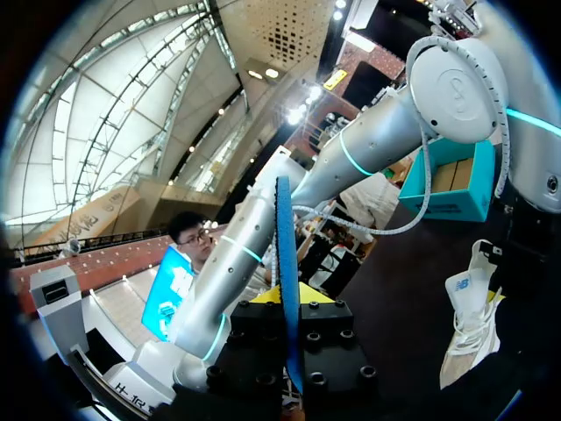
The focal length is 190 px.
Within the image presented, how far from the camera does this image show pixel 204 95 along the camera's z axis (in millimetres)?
4006

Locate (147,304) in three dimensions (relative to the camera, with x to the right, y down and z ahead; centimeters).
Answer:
(-130.7, 80.1, 113.1)

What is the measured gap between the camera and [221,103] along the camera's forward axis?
4842mm

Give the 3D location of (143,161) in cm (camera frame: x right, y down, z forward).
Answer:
(-388.6, -140.3, 348.0)

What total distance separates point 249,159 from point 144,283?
18.959ft

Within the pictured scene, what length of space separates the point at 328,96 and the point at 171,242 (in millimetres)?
6484

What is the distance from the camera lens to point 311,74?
5028mm

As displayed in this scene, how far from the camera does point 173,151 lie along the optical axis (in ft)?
14.080

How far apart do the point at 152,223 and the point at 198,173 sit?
7.860 ft

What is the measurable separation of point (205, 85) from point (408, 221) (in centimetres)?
557.8

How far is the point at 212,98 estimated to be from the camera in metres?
4.361

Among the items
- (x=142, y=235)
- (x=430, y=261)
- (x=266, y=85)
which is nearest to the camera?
(x=430, y=261)

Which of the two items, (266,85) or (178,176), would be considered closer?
(178,176)

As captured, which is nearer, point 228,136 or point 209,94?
point 209,94

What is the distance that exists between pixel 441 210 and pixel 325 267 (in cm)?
106.1

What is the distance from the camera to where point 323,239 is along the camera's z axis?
1.476 meters

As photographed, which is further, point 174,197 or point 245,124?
point 245,124

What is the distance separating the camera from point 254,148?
22.173 ft

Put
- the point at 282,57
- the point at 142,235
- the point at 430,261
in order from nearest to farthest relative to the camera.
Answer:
1. the point at 430,261
2. the point at 142,235
3. the point at 282,57

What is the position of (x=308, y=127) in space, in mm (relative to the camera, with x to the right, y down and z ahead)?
(539, -3125, 6018)

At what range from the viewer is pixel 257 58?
4.543m

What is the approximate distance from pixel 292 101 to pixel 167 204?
5522mm

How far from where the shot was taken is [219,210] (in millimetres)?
7188
